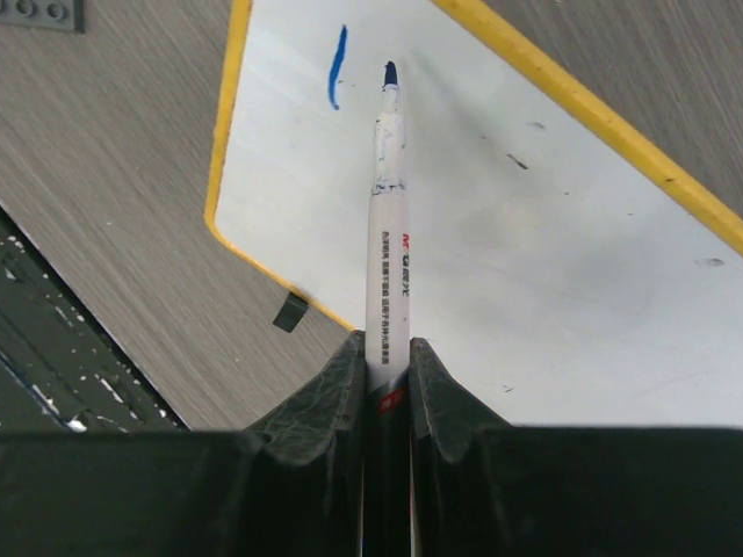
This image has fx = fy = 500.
- est. length of the white marker @ (x=388, y=243): 0.080m.
- Distance (the white marker @ (x=388, y=243), the whiteboard @ (x=597, y=316)): 0.105m.
- depth reading for the blue stroke: 0.143m.
